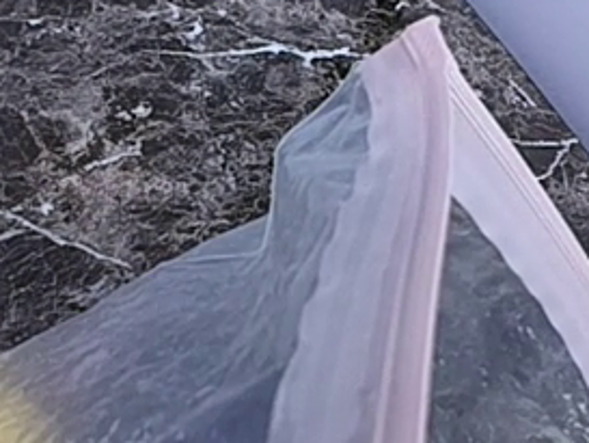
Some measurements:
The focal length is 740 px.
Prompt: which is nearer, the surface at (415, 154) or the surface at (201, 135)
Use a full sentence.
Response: Checking the surface at (415, 154) against the surface at (201, 135), the one with less depth is the surface at (415, 154).

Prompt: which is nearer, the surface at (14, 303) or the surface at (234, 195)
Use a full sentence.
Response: Checking the surface at (14, 303) against the surface at (234, 195), the one with less depth is the surface at (14, 303).

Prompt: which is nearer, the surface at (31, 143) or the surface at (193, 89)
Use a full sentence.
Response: Checking the surface at (31, 143) against the surface at (193, 89), the one with less depth is the surface at (31, 143).

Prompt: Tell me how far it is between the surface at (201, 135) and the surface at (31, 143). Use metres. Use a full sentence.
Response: The 3D distance between the surface at (201, 135) and the surface at (31, 143) comes to 0.120 m.

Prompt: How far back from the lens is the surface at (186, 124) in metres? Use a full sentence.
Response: Seen from the camera, the surface at (186, 124) lies at a depth of 0.514 m.

